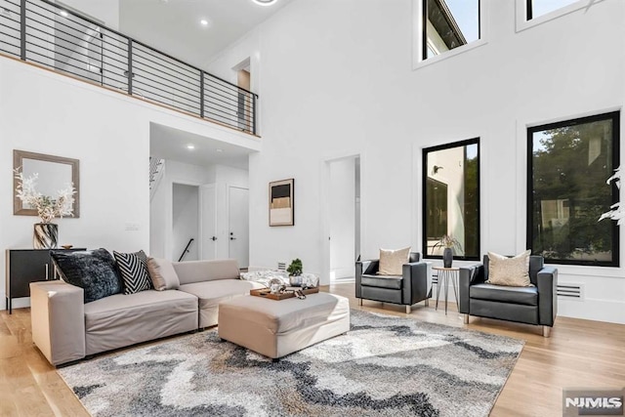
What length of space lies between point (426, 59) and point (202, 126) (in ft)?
13.2

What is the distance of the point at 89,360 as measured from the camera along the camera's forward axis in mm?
2596

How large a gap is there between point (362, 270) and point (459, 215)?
1.58 m

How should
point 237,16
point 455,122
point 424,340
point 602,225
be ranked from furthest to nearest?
point 237,16 → point 455,122 → point 602,225 → point 424,340

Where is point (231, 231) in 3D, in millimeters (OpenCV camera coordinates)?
(-2109, 614, 9039)

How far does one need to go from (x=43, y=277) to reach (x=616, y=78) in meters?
6.87

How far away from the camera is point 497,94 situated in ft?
14.6

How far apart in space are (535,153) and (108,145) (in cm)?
590

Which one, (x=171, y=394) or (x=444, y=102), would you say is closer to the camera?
(x=171, y=394)

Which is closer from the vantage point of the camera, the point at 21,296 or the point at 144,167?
the point at 21,296

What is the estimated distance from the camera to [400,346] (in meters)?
2.89

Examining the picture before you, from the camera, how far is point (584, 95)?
3.82 metres

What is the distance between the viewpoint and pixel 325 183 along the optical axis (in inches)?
251

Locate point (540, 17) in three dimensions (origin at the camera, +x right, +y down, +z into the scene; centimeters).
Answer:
(273, -229, 413)

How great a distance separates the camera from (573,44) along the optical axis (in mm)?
3902

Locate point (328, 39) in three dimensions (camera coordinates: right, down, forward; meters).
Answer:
(0.30, -3.13, 6.40)

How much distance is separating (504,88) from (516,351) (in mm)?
3234

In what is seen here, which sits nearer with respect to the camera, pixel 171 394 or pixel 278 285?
pixel 171 394

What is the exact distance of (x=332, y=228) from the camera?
6.93 meters

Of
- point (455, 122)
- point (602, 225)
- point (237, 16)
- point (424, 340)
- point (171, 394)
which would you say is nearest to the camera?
point (171, 394)

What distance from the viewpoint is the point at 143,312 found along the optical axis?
2.91 m

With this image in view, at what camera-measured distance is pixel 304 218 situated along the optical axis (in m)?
6.67

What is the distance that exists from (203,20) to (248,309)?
7.22 metres
